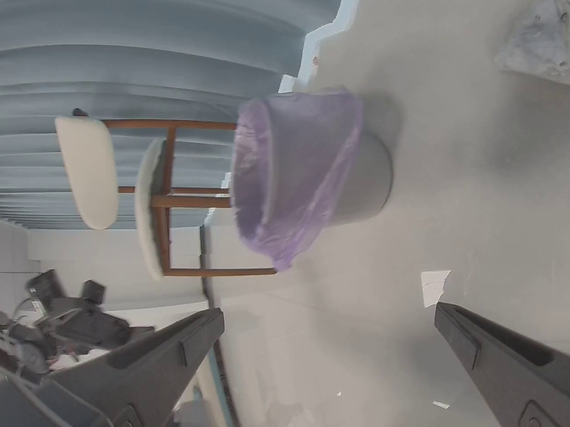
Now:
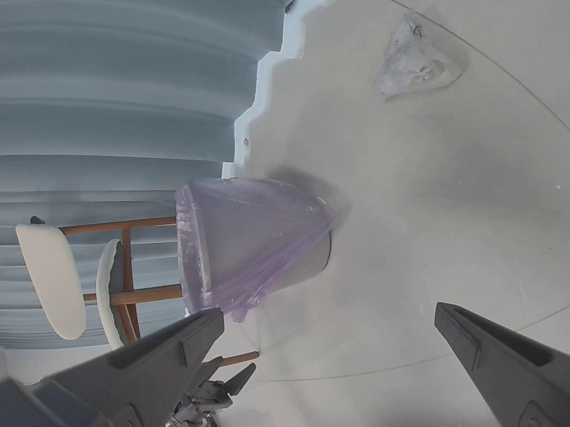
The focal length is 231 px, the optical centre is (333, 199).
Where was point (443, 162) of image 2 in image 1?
[539, 162]
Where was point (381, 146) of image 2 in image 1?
[479, 118]
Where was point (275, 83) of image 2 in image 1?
[365, 5]
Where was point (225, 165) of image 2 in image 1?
[286, 78]
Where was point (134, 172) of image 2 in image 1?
[189, 71]
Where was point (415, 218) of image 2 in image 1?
[489, 204]
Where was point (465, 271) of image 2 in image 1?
[516, 271]
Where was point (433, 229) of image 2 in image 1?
[503, 221]
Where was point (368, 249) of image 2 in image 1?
[429, 214]
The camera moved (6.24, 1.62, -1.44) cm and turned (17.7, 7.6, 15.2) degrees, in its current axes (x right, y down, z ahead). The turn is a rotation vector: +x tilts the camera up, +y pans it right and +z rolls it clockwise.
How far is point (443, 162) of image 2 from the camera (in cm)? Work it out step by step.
In image 1: (539, 162)
Lens distortion: too large to triangulate
Depth ≈ 26.3 cm
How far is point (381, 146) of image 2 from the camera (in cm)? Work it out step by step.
In image 1: (479, 118)
Lens distortion: too large to triangulate
Depth ≈ 33.0 cm
